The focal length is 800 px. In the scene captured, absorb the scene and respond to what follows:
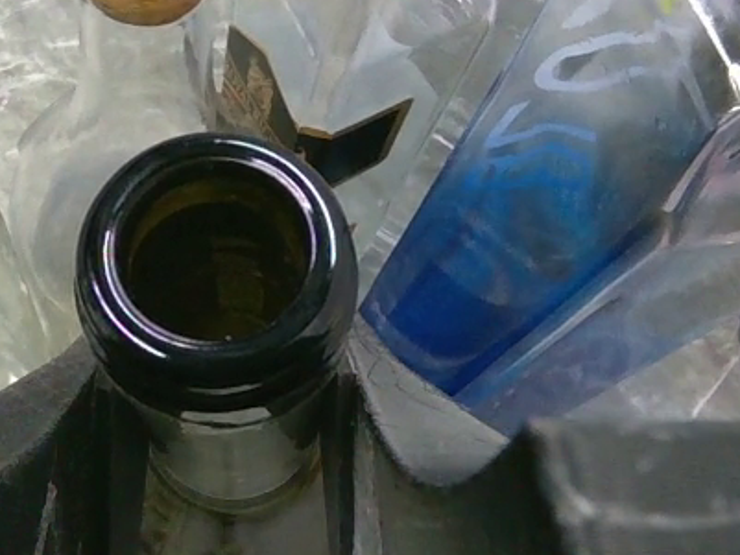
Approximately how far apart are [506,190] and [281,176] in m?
0.09

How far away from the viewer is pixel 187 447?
0.10 m

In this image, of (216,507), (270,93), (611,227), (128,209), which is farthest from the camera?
(270,93)

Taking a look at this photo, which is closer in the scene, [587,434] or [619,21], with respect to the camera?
[587,434]

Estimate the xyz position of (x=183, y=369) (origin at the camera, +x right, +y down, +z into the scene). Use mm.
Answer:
(-21, 10, 91)

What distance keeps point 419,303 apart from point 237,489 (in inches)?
5.08

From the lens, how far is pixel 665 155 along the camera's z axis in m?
0.14

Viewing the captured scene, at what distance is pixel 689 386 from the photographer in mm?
426

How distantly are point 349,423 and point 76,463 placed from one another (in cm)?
3.4

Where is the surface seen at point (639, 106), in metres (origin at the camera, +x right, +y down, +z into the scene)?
(0.045, -0.029, 0.141)

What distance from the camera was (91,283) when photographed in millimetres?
93

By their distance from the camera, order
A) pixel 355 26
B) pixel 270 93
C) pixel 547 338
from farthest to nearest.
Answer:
pixel 270 93, pixel 355 26, pixel 547 338

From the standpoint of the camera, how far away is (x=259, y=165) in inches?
4.08

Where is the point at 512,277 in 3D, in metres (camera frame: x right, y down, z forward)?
(0.032, 0.000, 0.190)

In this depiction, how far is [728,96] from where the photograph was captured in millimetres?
128

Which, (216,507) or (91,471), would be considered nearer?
(91,471)

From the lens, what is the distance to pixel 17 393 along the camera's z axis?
0.10 metres

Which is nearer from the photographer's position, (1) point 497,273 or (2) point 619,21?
(2) point 619,21

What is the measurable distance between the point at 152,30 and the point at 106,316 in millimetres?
95

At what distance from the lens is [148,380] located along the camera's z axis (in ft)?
0.30

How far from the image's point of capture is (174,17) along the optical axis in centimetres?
16.3

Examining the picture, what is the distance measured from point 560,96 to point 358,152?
0.379 ft
